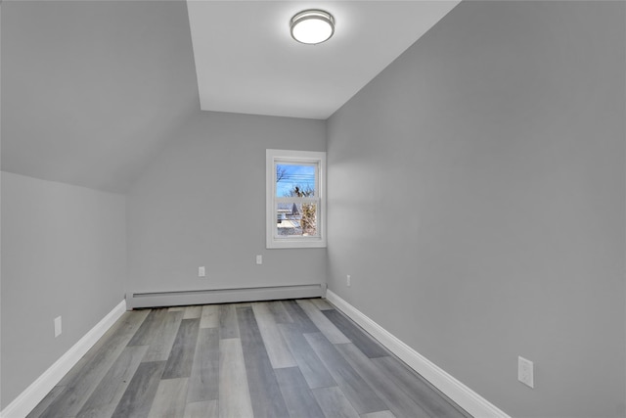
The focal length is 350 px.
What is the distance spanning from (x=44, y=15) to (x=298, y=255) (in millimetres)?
3526

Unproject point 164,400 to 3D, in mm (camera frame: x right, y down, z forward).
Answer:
(-865, 1119, 2068)

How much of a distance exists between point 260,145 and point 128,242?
1.88m

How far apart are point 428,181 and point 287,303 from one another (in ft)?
8.20

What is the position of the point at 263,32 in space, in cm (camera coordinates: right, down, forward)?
(-34, -121, 243)

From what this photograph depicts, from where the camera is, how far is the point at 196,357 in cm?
267

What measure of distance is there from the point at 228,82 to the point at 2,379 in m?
2.65

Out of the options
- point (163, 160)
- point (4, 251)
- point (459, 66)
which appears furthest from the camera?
point (163, 160)

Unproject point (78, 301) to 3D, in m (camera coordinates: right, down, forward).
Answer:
(-1.76, 0.69, 2.66)

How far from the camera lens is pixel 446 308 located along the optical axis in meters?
2.19

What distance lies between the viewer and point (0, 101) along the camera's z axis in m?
1.41

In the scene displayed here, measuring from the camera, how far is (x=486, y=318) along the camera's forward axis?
1.87m

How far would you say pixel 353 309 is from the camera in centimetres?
359

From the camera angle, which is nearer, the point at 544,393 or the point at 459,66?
the point at 544,393

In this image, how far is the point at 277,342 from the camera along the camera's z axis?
9.80 ft

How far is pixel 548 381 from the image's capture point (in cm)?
152

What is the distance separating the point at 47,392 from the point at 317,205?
3.19m

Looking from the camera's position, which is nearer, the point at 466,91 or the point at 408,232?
the point at 466,91

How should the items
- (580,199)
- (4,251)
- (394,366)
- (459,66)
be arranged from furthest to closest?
(394,366)
(459,66)
(4,251)
(580,199)

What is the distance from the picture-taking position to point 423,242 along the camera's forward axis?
2438mm

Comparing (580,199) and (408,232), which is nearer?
(580,199)

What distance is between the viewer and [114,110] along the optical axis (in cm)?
229

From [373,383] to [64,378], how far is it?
2.02 meters
